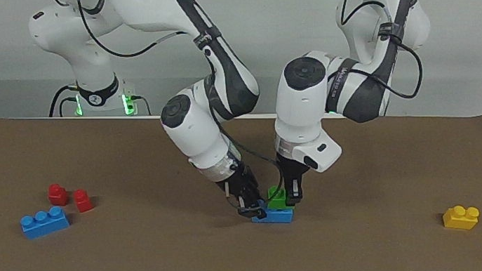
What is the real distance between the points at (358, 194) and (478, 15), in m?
1.155
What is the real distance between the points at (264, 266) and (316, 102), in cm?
41.2
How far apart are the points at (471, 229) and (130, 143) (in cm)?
89.1
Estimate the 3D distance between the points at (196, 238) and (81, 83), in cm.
61.2
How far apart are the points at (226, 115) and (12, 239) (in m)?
0.579
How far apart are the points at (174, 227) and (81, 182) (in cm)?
28.3
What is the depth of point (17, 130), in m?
1.207
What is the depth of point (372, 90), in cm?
73.3
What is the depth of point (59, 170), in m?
1.120
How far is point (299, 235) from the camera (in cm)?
102.1
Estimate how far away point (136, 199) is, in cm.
107.4
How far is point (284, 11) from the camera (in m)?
1.666
